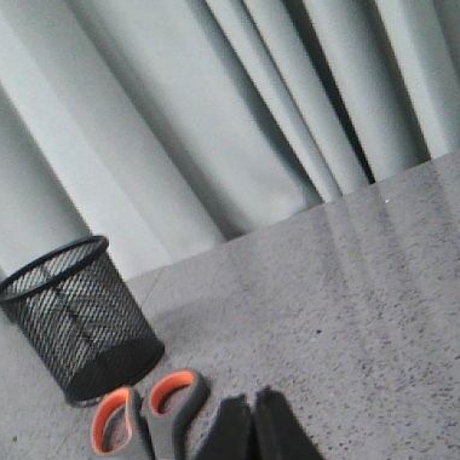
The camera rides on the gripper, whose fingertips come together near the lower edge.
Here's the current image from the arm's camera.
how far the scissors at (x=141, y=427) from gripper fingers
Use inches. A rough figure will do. 10 inches
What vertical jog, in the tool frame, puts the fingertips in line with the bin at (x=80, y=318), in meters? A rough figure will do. down: 0.10 meters
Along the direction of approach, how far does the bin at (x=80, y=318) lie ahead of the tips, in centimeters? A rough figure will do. 28 centimeters
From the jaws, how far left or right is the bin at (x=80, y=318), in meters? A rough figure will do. left: 0.12 meters
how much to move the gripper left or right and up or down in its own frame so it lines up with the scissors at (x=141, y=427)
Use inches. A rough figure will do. left: 3 inches and down: 5 inches
